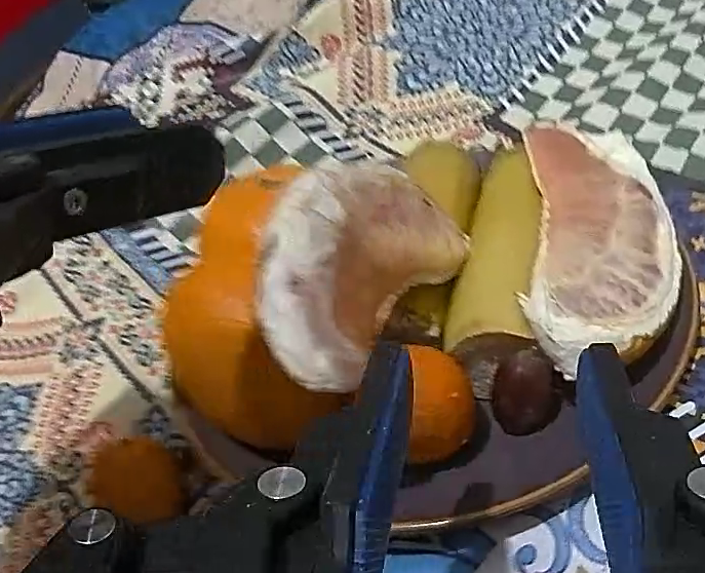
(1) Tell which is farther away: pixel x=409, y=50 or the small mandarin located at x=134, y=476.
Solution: pixel x=409, y=50
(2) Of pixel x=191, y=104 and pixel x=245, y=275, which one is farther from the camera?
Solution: pixel x=191, y=104
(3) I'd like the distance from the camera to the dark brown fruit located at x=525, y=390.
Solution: 7.0 inches
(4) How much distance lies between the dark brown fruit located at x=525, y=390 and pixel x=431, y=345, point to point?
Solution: 1.4 inches
